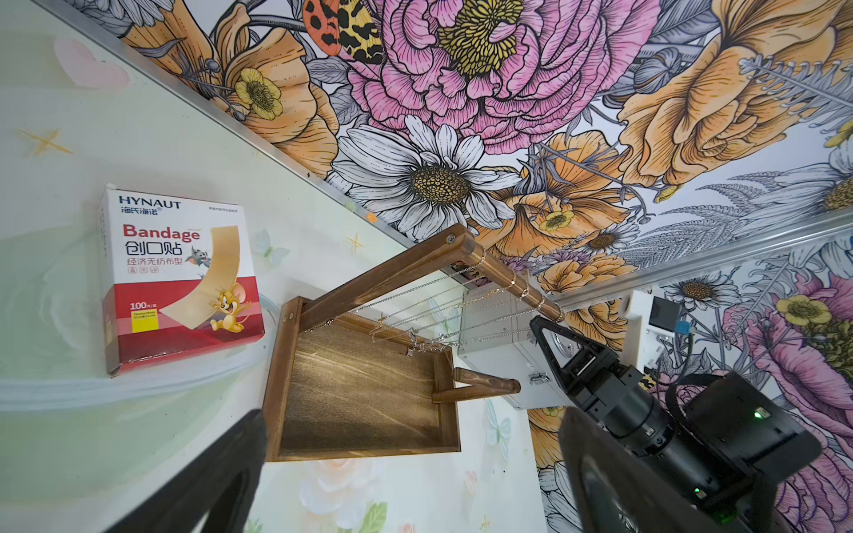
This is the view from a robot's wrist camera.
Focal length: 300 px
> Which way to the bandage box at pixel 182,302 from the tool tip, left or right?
Left
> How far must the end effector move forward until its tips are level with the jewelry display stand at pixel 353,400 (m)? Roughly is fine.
~0.21m
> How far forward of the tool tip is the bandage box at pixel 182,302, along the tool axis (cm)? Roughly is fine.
~14cm
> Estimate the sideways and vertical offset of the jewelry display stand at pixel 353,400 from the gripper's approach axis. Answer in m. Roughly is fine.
0.08m left, then 0.24m down
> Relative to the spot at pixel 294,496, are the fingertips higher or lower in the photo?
Higher
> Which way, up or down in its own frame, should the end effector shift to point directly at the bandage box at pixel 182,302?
Down
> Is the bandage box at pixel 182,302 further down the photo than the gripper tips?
No
